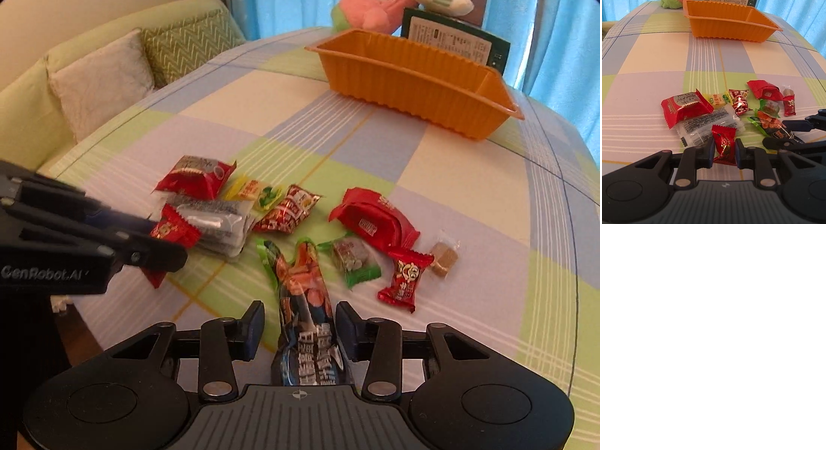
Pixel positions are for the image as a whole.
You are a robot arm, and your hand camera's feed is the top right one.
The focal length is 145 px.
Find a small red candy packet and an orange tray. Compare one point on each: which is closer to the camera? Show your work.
Small red candy packet: pixel (724, 145), depth ≈ 14.3 cm
Orange tray: pixel (729, 25), depth ≈ 31.3 cm
Comparison: 14.3 < 31.3
Closer: small red candy packet
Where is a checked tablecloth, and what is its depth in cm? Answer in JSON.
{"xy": [652, 57], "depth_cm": 27.0}
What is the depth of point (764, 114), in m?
0.216
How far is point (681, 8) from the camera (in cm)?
47.6
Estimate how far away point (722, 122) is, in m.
0.193
